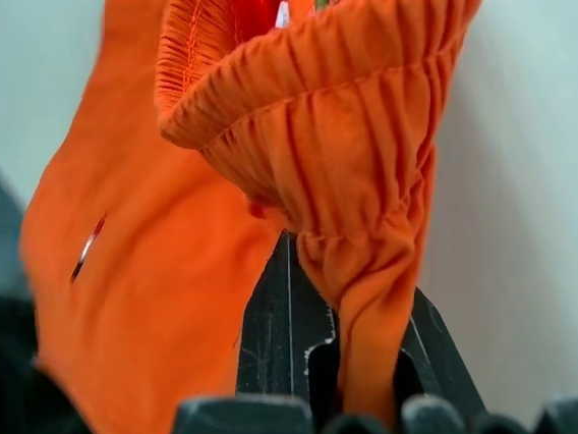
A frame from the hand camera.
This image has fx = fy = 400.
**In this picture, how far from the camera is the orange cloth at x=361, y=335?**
Somewhere near 0.058 m.

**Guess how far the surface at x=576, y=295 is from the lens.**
Depth: 0.170 m.

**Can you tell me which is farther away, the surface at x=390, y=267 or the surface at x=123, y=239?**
The farther one is the surface at x=123, y=239.

